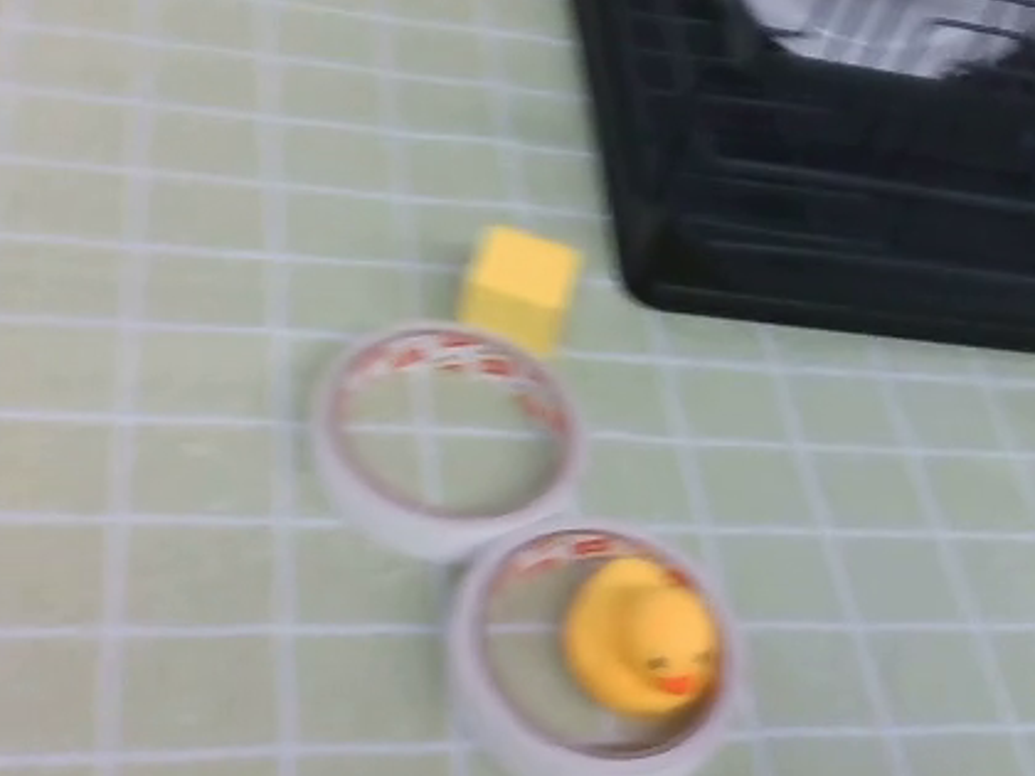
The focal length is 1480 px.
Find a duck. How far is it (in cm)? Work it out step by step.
Pixel: (641, 639)
Edges: (583, 584), (698, 699)
Span in pixels = √((698 − 583)² + (699 − 584)²) = 163 px
True span ≈ 5.2 cm
Distance = focal length × true span / span in pixels = 1480 × 5.2 / 163 = 47.2 cm
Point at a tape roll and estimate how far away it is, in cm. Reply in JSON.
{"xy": [395, 518], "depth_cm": 48.0}
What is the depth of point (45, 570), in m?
0.445
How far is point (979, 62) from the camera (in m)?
0.783
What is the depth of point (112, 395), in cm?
49.6
